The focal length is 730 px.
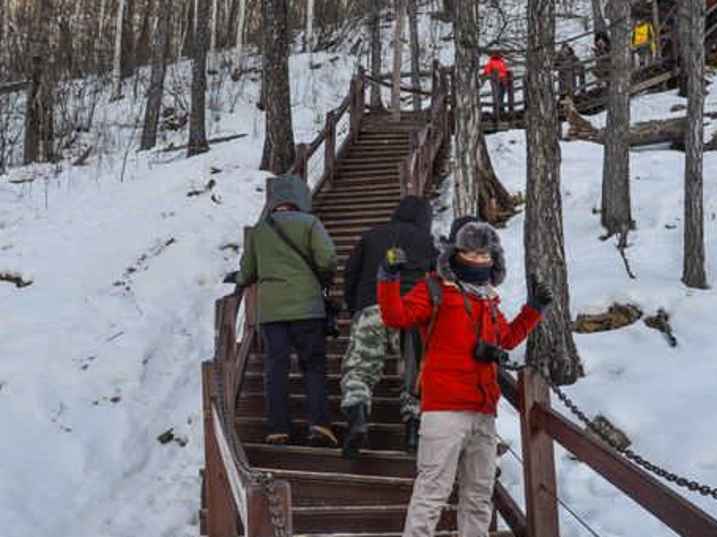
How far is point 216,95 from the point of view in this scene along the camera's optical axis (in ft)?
67.7

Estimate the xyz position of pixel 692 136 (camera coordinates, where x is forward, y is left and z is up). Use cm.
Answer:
(974, -443, 176)

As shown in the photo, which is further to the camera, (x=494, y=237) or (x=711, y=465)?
(x=711, y=465)

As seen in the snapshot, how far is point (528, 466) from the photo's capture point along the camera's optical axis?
368 cm

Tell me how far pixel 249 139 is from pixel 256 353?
29.2 feet

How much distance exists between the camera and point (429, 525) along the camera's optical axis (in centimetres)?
358

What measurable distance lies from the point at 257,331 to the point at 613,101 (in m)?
7.37

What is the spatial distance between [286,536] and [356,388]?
3158mm

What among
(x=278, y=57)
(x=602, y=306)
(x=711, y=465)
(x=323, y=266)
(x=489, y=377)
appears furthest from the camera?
(x=278, y=57)

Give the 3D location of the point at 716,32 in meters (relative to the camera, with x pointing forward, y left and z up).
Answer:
(21.02, -10.27, 6.80)

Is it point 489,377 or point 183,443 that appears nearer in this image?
point 489,377

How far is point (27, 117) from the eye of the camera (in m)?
14.1

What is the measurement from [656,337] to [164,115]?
1481 centimetres

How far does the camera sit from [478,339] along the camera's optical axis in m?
3.67

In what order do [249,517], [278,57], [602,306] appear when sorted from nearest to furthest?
[249,517] < [602,306] < [278,57]

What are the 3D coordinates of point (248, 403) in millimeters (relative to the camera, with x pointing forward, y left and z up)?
(6093, 929, -1135)

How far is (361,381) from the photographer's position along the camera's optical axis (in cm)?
529

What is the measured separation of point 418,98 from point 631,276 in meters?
10.4

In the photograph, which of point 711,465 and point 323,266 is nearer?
point 323,266

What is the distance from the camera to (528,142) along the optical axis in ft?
25.7

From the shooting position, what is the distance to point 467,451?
378 cm

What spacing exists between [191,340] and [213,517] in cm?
468

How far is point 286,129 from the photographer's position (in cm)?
1215
